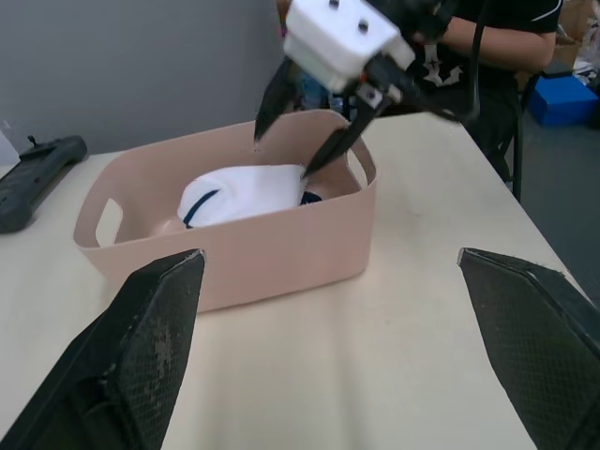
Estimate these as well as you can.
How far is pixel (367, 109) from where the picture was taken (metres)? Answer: roughly 0.222 m
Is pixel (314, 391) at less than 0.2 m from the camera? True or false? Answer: false
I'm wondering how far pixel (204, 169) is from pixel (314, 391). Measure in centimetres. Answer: roughly 25.6 cm
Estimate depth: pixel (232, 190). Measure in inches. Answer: roughly 13.4 in
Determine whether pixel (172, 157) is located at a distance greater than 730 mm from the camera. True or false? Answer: false
